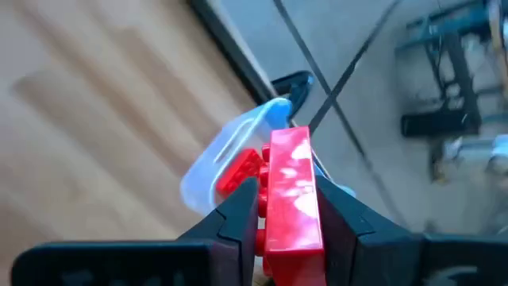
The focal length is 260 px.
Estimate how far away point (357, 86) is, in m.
2.255
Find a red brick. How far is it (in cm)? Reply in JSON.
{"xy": [290, 198], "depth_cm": 8.9}
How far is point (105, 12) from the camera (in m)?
0.240
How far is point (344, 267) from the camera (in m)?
0.067
